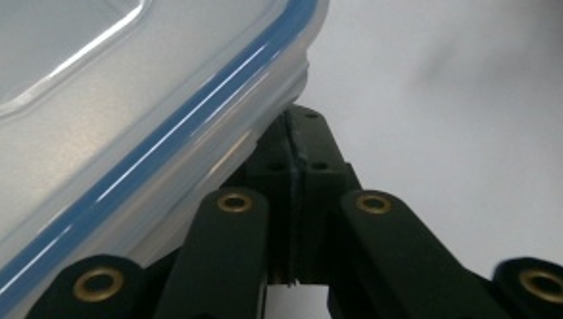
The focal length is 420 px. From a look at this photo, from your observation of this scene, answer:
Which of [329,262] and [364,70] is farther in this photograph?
[364,70]

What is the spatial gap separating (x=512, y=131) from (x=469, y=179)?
1.19 inches

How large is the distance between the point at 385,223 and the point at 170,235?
59 mm

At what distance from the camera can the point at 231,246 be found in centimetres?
6.7

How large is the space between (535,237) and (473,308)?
0.115m

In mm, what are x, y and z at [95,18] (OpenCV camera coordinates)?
(-59, -45, 127)

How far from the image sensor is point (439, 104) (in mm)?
160

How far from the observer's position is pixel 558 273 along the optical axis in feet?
0.214

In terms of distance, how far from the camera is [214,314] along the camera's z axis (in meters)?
0.054

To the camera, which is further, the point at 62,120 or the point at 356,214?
the point at 62,120

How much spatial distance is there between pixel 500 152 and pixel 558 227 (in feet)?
0.106

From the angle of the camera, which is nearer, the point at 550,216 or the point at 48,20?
the point at 48,20

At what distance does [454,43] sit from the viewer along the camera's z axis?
171 millimetres

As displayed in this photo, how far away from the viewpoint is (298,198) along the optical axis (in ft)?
0.287

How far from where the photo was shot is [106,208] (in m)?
0.094

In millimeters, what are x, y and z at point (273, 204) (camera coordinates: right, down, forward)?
(-2, 9, 87)

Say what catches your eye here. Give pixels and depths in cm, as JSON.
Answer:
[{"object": "blue-sealed lid", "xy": [37, 112], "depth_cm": 10.7}]

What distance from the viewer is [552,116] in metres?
0.172
